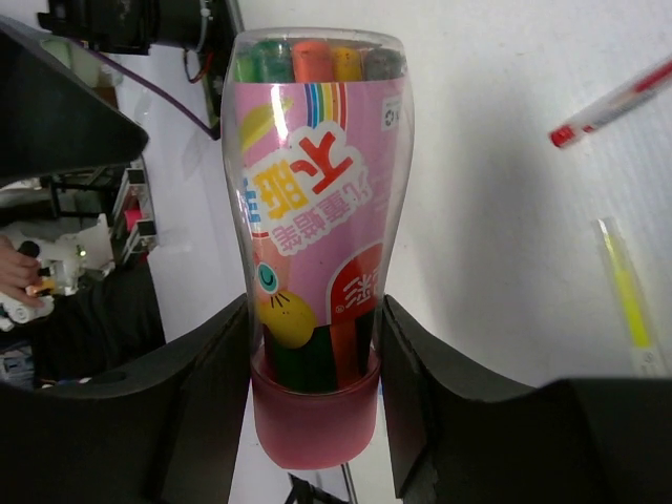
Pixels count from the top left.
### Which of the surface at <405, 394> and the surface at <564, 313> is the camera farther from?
the surface at <564, 313>

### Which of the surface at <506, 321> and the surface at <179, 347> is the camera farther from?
the surface at <506, 321>

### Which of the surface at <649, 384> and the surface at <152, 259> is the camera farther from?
the surface at <152, 259>

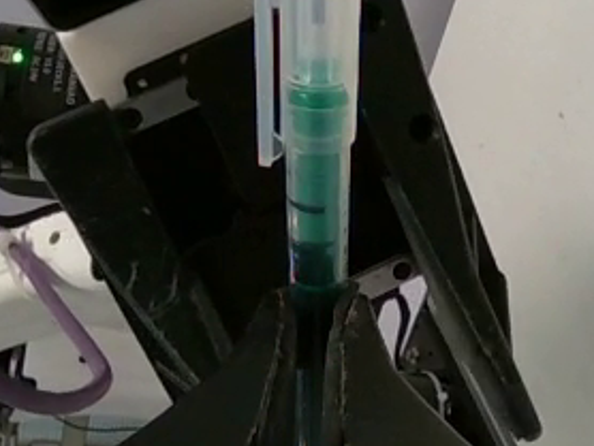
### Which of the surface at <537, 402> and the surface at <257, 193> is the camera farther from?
the surface at <537, 402>

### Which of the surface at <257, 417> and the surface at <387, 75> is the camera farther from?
the surface at <387, 75>

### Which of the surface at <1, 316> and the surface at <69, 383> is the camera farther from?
the surface at <69, 383>

